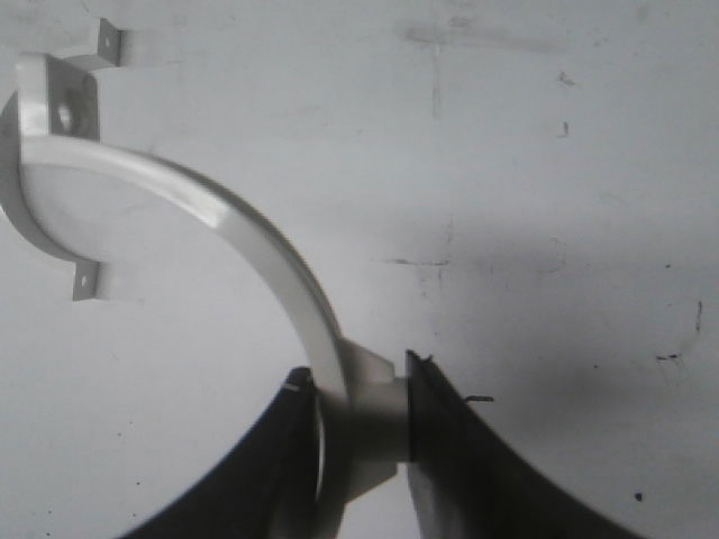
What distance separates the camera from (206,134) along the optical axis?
31.1 centimetres

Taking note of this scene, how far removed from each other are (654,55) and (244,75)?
0.714 feet

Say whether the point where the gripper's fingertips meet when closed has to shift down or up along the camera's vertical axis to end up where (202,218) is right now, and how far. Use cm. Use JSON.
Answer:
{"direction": "up", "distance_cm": 3.9}

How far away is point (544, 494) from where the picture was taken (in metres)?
0.068

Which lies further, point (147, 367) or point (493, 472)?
point (147, 367)

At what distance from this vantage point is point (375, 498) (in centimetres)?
30.0

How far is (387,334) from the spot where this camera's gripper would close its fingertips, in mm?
185

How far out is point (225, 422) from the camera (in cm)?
30.8

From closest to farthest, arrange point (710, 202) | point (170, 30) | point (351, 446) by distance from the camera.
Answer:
point (351, 446), point (710, 202), point (170, 30)

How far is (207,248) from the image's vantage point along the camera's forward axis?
310mm

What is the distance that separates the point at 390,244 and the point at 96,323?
0.172 meters

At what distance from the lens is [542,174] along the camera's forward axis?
0.293 m

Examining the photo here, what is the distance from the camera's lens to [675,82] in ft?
0.945

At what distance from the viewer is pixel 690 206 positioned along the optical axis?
28.7 cm

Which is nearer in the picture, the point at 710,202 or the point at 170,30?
the point at 710,202

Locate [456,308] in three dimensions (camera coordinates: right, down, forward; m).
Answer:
(0.054, 0.028, 0.298)

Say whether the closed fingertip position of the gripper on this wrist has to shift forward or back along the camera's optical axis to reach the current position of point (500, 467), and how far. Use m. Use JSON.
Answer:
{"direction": "back", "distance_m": 0.041}

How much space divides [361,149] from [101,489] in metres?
0.239

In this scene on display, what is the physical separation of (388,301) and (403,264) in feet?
0.072

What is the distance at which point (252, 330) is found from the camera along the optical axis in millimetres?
308

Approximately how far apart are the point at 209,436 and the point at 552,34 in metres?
0.285

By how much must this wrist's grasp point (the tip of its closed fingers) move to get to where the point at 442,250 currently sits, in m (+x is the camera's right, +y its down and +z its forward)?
(0.043, -0.035, 0.182)

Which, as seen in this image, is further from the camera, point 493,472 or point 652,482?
point 652,482

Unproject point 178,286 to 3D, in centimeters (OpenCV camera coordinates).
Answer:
(-10.0, 1.7, 31.1)

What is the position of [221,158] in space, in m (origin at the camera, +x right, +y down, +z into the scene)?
(-0.075, -0.055, 0.310)

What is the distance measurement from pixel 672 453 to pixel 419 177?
0.632ft

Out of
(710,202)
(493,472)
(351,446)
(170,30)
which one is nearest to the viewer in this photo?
(493,472)
